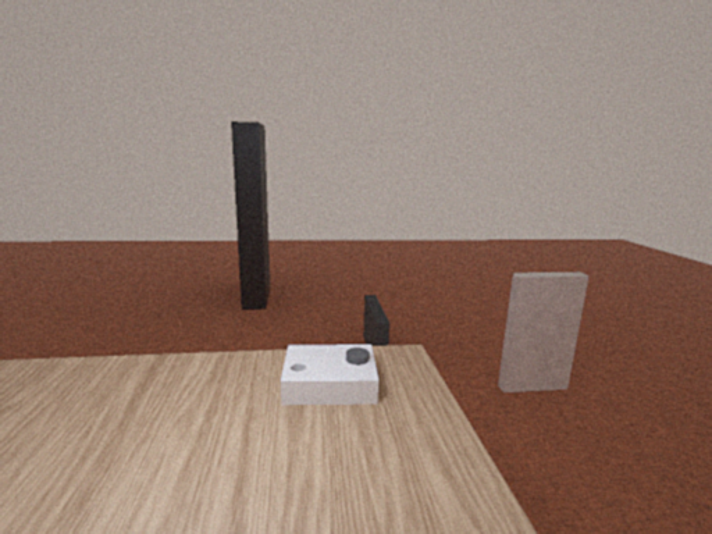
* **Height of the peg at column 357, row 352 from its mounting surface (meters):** 0.015
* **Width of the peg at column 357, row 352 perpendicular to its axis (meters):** 0.051
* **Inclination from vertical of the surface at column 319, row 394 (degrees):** 0
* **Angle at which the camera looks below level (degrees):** 16
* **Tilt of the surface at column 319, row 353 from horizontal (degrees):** 0
